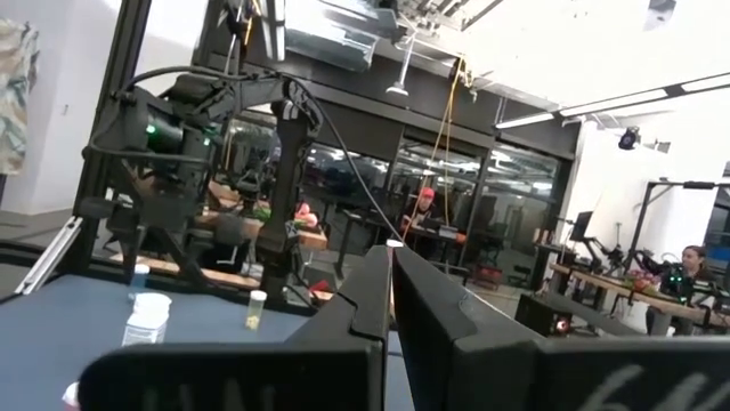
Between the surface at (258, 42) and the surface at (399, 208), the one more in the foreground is the surface at (258, 42).
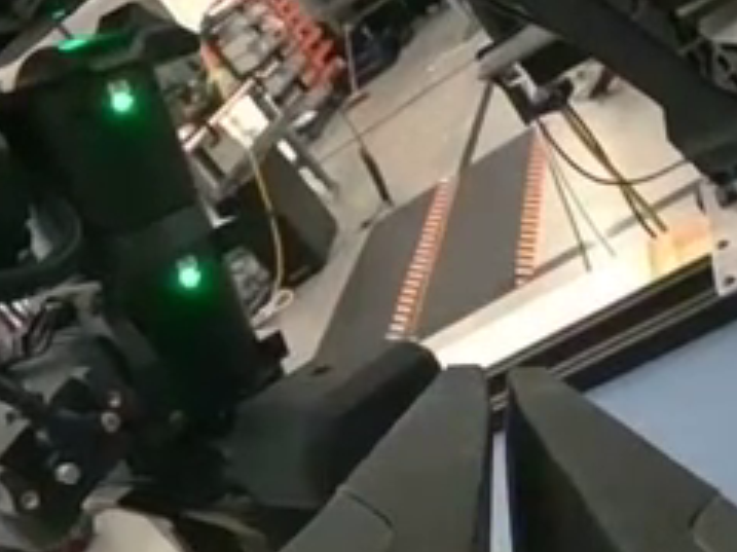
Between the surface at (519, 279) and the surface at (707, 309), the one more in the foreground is the surface at (707, 309).
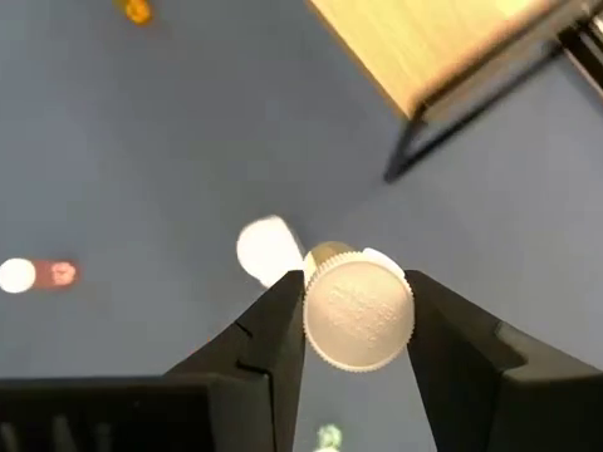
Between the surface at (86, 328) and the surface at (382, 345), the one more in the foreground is the surface at (382, 345).
